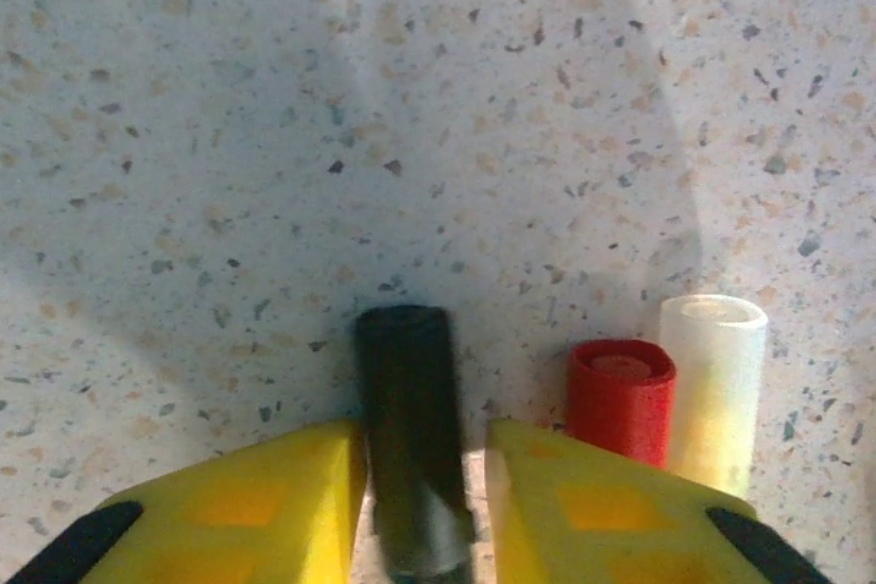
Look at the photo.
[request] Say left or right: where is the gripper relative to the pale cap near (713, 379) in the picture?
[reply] left
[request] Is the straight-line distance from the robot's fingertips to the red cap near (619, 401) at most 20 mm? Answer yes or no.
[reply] no
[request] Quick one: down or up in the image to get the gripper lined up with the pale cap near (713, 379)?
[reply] up
